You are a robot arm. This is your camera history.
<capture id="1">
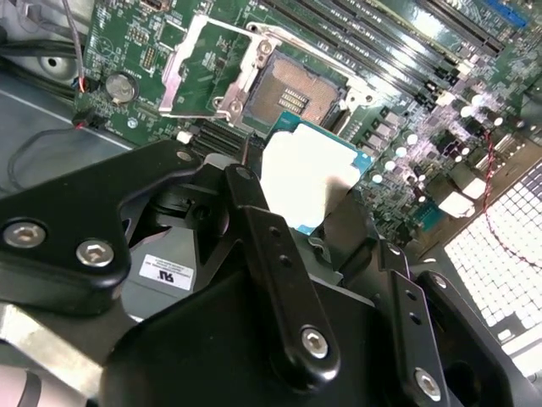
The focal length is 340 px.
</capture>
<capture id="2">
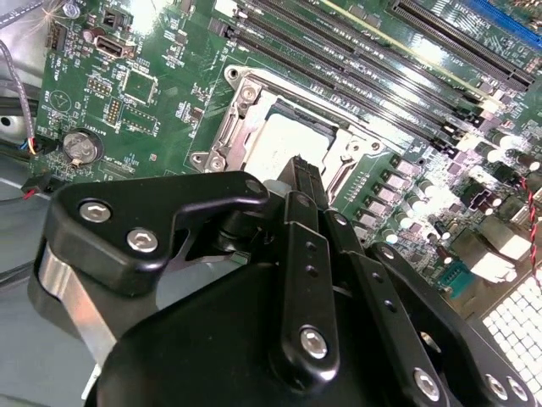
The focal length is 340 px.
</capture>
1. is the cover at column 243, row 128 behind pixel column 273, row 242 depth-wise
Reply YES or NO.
YES.
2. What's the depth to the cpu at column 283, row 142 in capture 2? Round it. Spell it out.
Twenty centimetres.
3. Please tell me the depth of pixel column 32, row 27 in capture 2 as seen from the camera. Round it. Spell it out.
Nineteen centimetres.
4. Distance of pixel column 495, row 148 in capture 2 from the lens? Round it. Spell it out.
Twenty centimetres.
